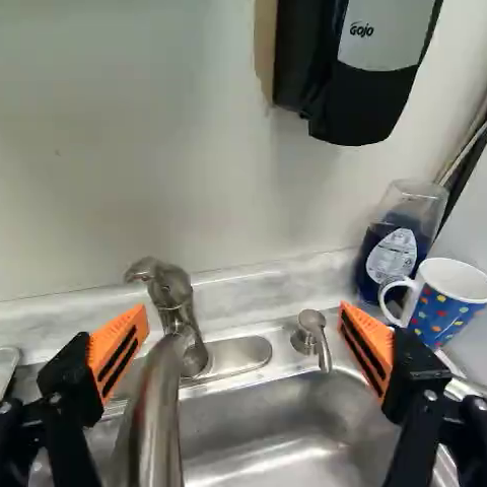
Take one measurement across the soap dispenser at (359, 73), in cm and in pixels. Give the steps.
Actual size: about 13.3 cm
Endpoints: (274, 73), (416, 73)
Size in the image = 416 - 274 = 142 px
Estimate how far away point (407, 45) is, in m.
0.191
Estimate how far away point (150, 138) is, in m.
0.278
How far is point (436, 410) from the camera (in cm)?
9.8
